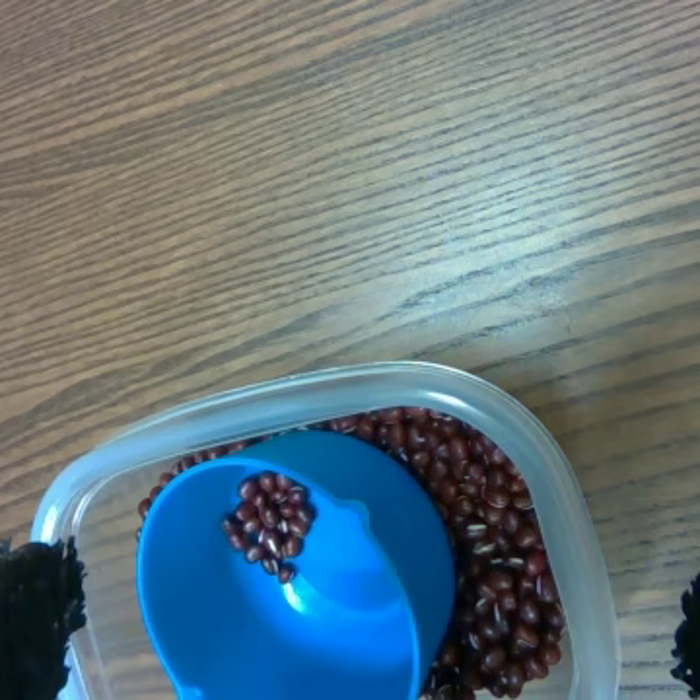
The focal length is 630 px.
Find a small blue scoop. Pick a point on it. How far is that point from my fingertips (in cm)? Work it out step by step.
Where the fingertips would meet: at (389, 579), depth: about 9.5 cm
Small blue scoop: at (329, 634), depth: about 20.1 cm
Ahead = object depth - fingertip depth = 20.1 - 9.5 = 10.6 cm
Right of the fingertips: about -2.0 cm
Down from the fingertips: about 5.7 cm
Straight-line distance = sqrt(ahead^2 + right^2 + down^2) = sqrt(10.6^2 + (-2.0)^2 + 5.7^2) = 12.2 cm
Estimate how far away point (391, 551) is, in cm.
15.0
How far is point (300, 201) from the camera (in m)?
0.232
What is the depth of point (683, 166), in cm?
19.8
